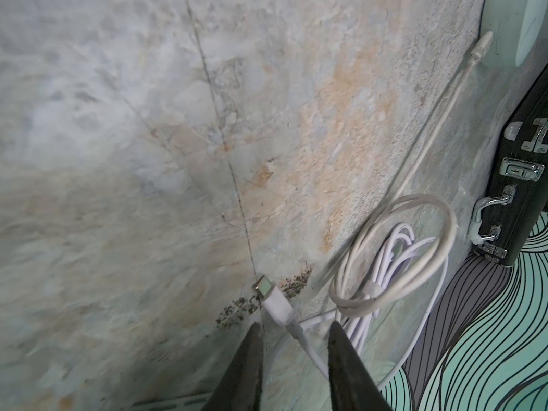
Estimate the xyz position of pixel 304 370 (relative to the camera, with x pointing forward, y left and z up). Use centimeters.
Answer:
(18.2, -2.5, -12.1)

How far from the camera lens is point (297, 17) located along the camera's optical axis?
0.255 ft

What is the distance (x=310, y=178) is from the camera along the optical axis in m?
0.109

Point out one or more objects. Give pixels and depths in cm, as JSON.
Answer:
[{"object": "white USB-C plug", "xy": [272, 302], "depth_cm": 11.7}, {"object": "black case", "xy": [543, 149], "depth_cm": 24.7}]

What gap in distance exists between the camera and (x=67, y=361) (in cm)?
7.6

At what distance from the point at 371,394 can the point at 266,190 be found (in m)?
0.070

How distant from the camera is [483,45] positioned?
0.146 m

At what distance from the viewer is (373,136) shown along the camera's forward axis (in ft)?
0.413

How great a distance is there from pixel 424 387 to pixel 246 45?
548mm

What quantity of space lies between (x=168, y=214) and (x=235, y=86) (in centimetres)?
4.4

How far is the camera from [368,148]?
0.417ft

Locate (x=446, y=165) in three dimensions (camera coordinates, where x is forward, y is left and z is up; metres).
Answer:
(0.207, -0.164, 0.035)

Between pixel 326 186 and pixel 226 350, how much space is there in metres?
0.093

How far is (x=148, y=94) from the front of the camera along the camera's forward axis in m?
0.063

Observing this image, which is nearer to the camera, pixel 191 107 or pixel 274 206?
pixel 191 107

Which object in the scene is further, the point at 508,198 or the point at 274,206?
the point at 508,198

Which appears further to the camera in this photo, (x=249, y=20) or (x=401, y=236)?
(x=401, y=236)

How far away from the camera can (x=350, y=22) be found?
90mm
